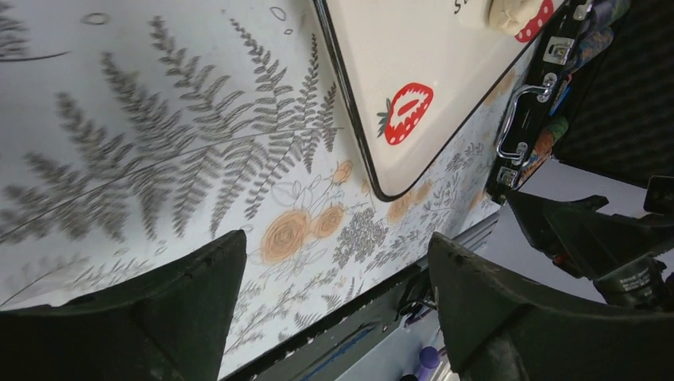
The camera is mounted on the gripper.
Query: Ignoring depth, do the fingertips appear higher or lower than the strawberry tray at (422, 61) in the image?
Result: Lower.
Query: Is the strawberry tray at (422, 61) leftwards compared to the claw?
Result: No.
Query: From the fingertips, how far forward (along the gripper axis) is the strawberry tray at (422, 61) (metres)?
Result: 0.139 metres.
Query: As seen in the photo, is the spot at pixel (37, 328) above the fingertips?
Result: No.
